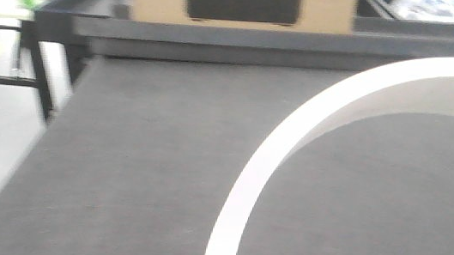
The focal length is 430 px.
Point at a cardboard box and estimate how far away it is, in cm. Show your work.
Location: (307, 9)
Opposite edges: (130, 9), (355, 9)
Size in the image = 355 − 130 = 225 px
Real size ≈ 46.9 cm
Distance from the camera = focal length × real size / size in the image = 430 × 46.9 / 225 = 89.6 cm
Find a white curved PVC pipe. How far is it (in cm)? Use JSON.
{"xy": [435, 86], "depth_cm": 14.2}
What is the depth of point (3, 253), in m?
0.471
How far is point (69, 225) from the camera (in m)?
0.511
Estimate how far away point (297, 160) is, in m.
0.637
